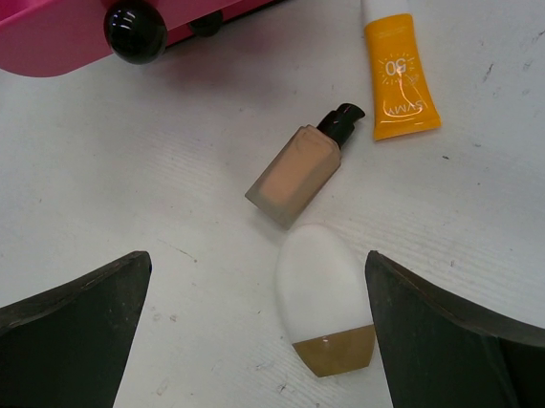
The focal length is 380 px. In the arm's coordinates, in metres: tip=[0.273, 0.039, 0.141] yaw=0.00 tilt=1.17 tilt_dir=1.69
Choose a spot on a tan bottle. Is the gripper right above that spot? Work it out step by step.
Tan bottle: at (294, 174)
Spot straight below the gripper: (308, 284)
Error right in the image ~ -0.006 m
Error up in the image ~ 0.074 m
Image right, in the arm's axes = (cos(yaw), sin(yaw)) = (cos(0.00), sin(0.00)) = (1.000, 0.000)
Image up, in the arm's axes = (-sin(yaw), cos(yaw)) = (0.000, 1.000)
Move = error right * image right + error up * image up = -0.006 * (1.000, 0.000) + 0.074 * (0.000, 1.000) = (-0.006, 0.074) m
Target = tip + move = (0.273, 0.039) + (-0.006, 0.074) = (0.267, 0.113) m
Distance to move = sqrt((-0.006)**2 + 0.074**2) = 0.074 m
Lined up (within 0.02 m)? 0.074 >= 0.02, so no
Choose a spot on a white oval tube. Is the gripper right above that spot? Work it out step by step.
White oval tube: at (321, 296)
Spot straight below the gripper: (308, 284)
Error right in the image ~ 0.009 m
Error up in the image ~ -0.008 m
Image right, in the arm's axes = (cos(yaw), sin(yaw)) = (cos(0.00), sin(0.00)) = (1.000, 0.000)
Image up, in the arm's axes = (-sin(yaw), cos(yaw)) = (0.000, 1.000)
Move = error right * image right + error up * image up = 0.009 * (1.000, 0.000) + (-0.008) * (0.000, 1.000) = (0.009, -0.008) m
Target = tip + move = (0.273, 0.039) + (0.009, -0.008) = (0.282, 0.031) m
Distance to move = sqrt(0.009**2 + (-0.008)**2) = 0.012 m
Lined up (within 0.02 m)? 0.012 < 0.02, so yes
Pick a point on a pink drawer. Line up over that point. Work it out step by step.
Pink drawer: at (53, 33)
Spot straight below the gripper: (308, 284)
Error right in the image ~ -0.111 m
Error up in the image ~ 0.123 m
Image right, in the arm's axes = (cos(yaw), sin(yaw)) = (cos(0.00), sin(0.00)) = (1.000, 0.000)
Image up, in the arm's axes = (-sin(yaw), cos(yaw)) = (0.000, 1.000)
Move = error right * image right + error up * image up = -0.111 * (1.000, 0.000) + 0.123 * (0.000, 1.000) = (-0.111, 0.123) m
Target = tip + move = (0.273, 0.039) + (-0.111, 0.123) = (0.162, 0.162) m
Distance to move = sqrt((-0.111)**2 + 0.123**2) = 0.166 m
Already lined up (within 0.02 m)? 0.166 >= 0.02, so no
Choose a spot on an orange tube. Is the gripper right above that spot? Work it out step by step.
Orange tube: at (403, 79)
Spot straight below the gripper: (308, 284)
Error right in the image ~ 0.072 m
Error up in the image ~ 0.141 m
Image right, in the arm's axes = (cos(yaw), sin(yaw)) = (cos(0.00), sin(0.00)) = (1.000, 0.000)
Image up, in the arm's axes = (-sin(yaw), cos(yaw)) = (0.000, 1.000)
Move = error right * image right + error up * image up = 0.072 * (1.000, 0.000) + 0.141 * (0.000, 1.000) = (0.072, 0.141) m
Target = tip + move = (0.273, 0.039) + (0.072, 0.141) = (0.345, 0.180) m
Distance to move = sqrt(0.072**2 + 0.141**2) = 0.158 m
Lined up (within 0.02 m)? 0.158 >= 0.02, so no
